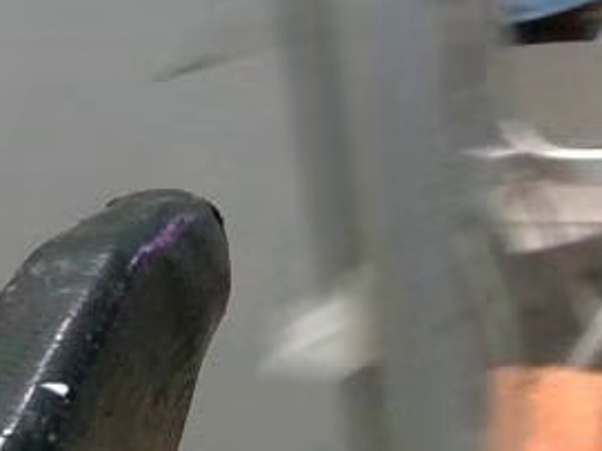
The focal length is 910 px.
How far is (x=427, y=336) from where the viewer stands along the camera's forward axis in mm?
361

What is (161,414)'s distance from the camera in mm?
85

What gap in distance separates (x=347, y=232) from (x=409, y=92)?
6.0 centimetres

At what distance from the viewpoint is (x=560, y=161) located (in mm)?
981

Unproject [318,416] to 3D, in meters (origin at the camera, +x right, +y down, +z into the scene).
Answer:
(0.008, 0.081, 0.386)

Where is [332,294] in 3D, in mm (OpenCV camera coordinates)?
(12, 27, 351)

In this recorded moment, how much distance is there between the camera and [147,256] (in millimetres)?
81

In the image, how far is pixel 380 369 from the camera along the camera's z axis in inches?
14.48

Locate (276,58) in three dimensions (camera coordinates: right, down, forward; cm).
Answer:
(-0.8, -5.5, 30.1)

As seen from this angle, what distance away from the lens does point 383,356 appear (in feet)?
1.194

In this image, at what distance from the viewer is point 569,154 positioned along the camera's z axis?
0.982 metres

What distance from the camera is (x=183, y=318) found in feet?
0.295

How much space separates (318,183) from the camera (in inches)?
12.82
